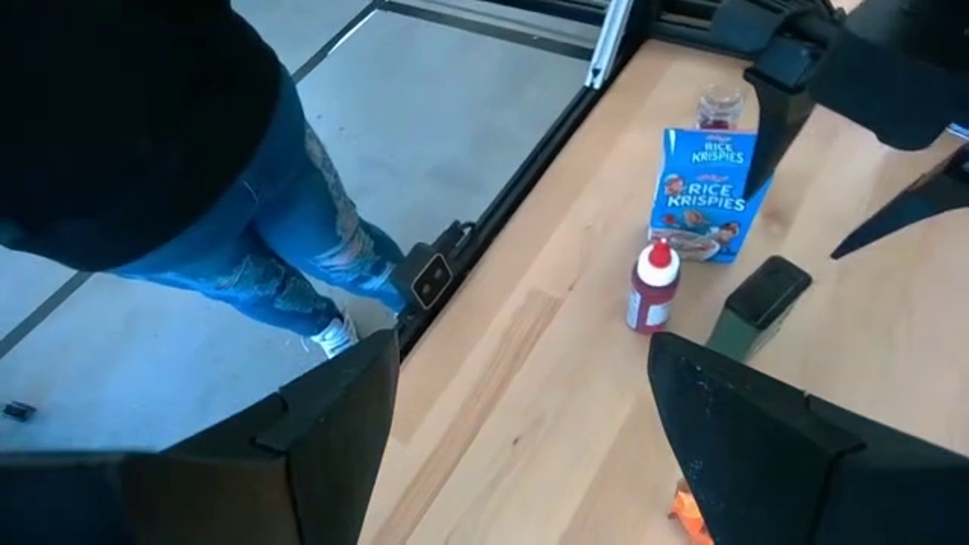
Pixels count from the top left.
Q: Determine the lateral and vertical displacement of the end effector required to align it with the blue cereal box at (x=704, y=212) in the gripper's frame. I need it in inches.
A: It's 6.5 inches right and 1.5 inches down in the gripper's frame.
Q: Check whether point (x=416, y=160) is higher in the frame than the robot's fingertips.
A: Yep.
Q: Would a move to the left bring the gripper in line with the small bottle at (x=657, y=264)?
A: nope
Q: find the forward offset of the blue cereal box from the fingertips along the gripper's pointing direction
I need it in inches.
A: I'd say 11.1 inches.
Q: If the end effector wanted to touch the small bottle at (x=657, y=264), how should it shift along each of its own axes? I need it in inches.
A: In the end effector's own frame, reaching the small bottle at (x=657, y=264) takes a move of 4.4 inches right, 2.4 inches down and 8.9 inches forward.
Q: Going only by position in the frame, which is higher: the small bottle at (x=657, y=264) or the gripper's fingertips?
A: In the frame, the small bottle at (x=657, y=264) appears higher than the gripper's fingertips.
